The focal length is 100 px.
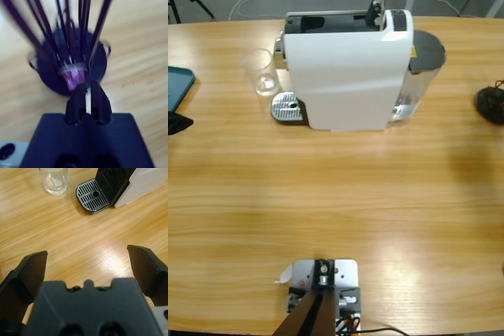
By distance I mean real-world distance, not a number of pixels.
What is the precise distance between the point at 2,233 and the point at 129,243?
1.128 ft

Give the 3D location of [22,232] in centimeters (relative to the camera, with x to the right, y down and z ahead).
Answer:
(-15.7, -4.8, 27.1)

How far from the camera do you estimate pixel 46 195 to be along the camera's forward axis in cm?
29.7

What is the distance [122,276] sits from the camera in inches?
11.75

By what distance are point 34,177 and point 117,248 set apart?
306 mm

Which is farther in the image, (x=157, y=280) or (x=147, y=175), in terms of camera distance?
(x=147, y=175)

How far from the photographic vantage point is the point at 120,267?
0.985 feet

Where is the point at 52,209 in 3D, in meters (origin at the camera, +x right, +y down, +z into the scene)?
(-0.086, -0.115, 0.294)

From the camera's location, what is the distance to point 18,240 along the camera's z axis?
26.6 cm

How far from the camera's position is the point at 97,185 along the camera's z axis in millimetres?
298

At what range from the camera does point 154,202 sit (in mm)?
355

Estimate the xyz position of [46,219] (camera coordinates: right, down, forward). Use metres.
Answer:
(-0.101, -0.086, 0.286)

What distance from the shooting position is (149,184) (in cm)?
28.1

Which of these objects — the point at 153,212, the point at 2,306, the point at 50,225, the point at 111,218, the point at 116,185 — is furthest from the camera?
the point at 153,212

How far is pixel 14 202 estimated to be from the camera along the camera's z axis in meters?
0.280

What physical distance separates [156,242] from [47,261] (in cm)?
33.8

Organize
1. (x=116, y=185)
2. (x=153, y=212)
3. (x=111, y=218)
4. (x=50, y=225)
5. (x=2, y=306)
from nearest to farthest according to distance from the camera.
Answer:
(x=2, y=306), (x=116, y=185), (x=50, y=225), (x=111, y=218), (x=153, y=212)

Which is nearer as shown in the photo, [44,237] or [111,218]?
[44,237]

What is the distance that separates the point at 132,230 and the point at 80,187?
196mm

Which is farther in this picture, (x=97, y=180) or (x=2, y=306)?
(x=97, y=180)

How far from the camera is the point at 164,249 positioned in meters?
0.334

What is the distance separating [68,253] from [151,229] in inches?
10.93

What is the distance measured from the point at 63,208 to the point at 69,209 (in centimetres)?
1.8
